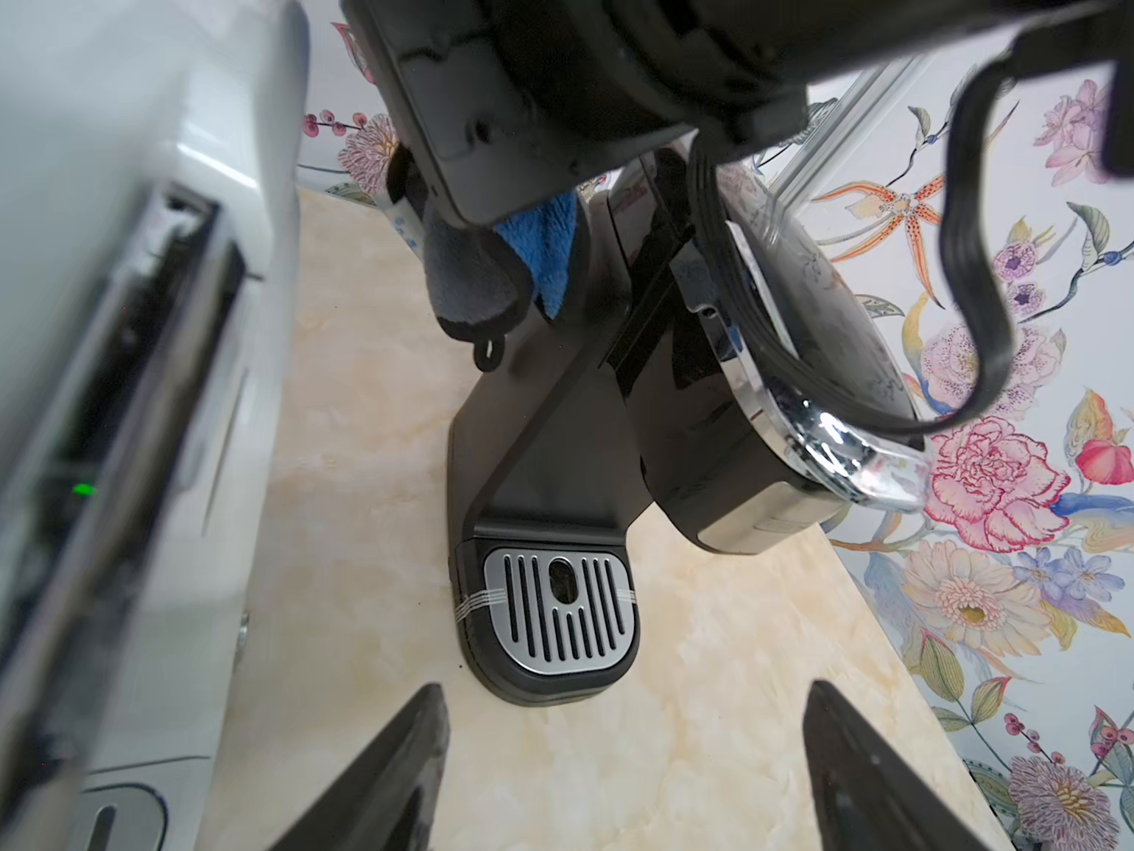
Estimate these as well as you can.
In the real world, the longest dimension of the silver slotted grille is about 10.7 cm.
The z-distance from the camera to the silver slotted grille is 27.9 cm.
